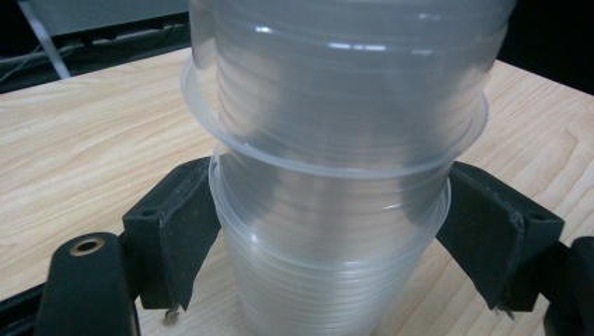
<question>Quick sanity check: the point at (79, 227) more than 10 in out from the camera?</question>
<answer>No</answer>
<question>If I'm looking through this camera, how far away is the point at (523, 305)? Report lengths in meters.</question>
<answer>0.074 m</answer>
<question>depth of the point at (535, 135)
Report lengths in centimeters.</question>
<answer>26.1 cm</answer>
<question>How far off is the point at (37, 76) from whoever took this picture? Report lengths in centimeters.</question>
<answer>144.6 cm</answer>
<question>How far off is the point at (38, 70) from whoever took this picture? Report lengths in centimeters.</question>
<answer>148.1 cm</answer>
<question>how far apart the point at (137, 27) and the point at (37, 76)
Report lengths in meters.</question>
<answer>0.585 m</answer>
